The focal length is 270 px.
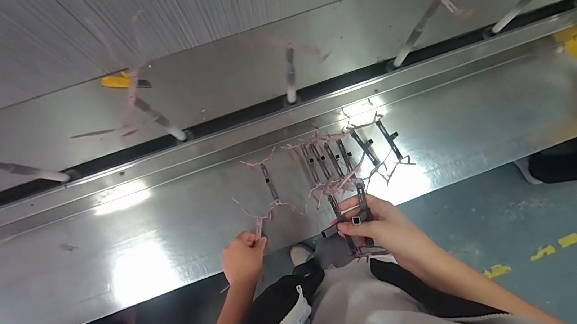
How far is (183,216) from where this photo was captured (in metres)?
0.665

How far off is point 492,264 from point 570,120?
890 millimetres

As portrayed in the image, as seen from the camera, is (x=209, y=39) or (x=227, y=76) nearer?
(x=209, y=39)

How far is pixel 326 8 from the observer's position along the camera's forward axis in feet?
2.235

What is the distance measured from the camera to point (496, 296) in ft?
0.960

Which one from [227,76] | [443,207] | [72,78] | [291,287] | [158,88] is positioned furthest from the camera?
[443,207]

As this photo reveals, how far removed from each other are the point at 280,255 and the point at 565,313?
4.932ft

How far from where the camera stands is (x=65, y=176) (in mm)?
567

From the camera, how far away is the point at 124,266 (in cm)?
61.9

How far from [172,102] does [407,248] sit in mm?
690

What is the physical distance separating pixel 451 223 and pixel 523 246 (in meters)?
0.474

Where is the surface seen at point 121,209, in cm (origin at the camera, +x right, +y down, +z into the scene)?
(-40.1, 11.4, 64.7)

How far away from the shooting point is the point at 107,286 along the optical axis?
0.622 metres

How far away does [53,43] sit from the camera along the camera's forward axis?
51.7 centimetres

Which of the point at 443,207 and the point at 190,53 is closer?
the point at 190,53

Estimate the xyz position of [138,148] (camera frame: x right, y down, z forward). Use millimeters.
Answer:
(-383, -34, 686)

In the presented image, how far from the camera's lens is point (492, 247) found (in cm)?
139.9

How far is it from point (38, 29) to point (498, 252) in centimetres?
195.7

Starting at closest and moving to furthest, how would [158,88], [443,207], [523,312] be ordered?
1. [523,312]
2. [158,88]
3. [443,207]

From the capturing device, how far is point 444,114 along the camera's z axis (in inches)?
35.46

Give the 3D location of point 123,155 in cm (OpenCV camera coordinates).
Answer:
(-40.8, -1.6, 66.4)

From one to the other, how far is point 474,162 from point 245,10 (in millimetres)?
653

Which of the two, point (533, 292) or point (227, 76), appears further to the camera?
point (533, 292)
